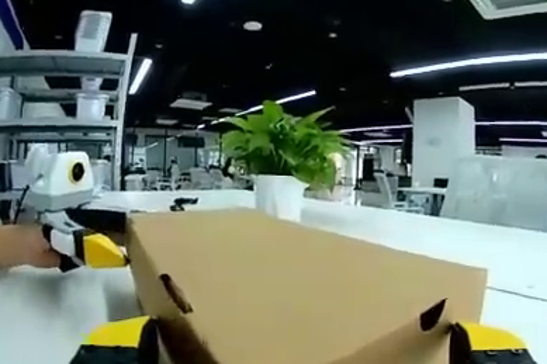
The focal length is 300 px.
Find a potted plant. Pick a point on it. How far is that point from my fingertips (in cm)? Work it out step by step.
Where the fingertips would meet: pixel (318, 312), depth ≈ 12.8 cm
Potted plant: pixel (287, 151), depth ≈ 76.5 cm
Forward = object depth − fingertip depth = 76.5 − 12.8 = 63.7 cm
Right of the fingertips ≈ -2.8 cm
Down from the fingertips ≈ -16.2 cm
Distance = √(forward² + right² + down²) = √(63.7² + (-2.8)² + (-16.2)²) = 65.8 cm
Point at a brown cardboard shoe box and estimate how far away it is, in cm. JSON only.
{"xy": [305, 361], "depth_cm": 7.0}
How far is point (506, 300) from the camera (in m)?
0.29
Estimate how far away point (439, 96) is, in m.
4.73
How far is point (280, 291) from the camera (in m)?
0.12
